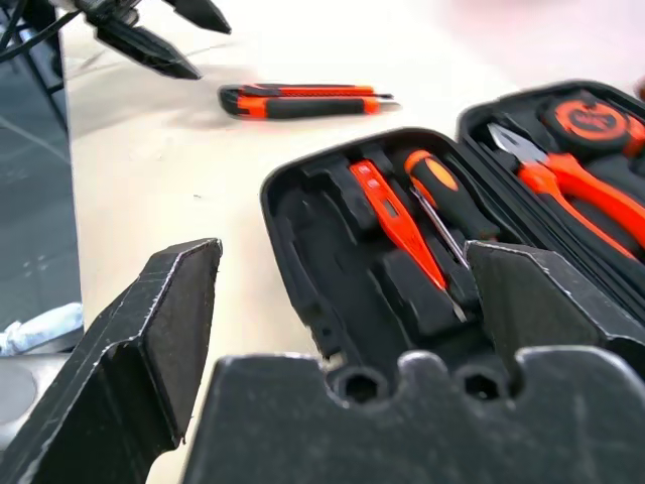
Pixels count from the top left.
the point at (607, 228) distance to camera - 23.6 cm
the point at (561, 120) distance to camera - 28.6 cm
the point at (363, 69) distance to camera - 39.4 cm
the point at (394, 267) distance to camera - 22.3 cm
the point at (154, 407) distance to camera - 6.3 cm
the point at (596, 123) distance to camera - 28.2 cm
